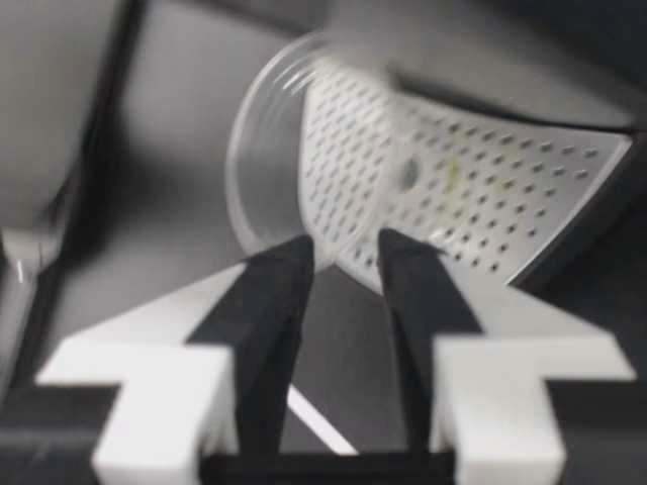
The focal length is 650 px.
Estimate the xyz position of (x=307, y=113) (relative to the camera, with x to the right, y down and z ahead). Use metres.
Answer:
(-0.007, -0.076, 0.354)

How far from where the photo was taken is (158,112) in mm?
553

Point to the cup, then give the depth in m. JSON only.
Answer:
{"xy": [274, 153], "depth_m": 0.418}

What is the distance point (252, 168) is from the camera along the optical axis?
0.43 metres

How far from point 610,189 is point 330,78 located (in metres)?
0.16

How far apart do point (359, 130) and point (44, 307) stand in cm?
48.4

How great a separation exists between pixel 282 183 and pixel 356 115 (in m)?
0.10

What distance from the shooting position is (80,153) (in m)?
0.60

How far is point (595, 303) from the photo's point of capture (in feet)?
0.85

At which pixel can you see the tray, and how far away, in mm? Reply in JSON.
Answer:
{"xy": [505, 192], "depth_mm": 261}

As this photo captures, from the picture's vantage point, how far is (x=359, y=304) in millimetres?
351

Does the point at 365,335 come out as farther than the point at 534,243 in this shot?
Yes

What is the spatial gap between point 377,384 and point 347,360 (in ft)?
0.08

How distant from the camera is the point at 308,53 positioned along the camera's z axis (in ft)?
1.34

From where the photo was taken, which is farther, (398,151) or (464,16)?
(398,151)

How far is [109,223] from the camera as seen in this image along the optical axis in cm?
59.3

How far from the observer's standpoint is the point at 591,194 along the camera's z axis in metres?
0.24

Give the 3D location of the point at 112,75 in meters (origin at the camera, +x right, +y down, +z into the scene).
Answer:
(-0.204, -0.173, 0.630)

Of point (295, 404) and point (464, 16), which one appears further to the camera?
point (295, 404)
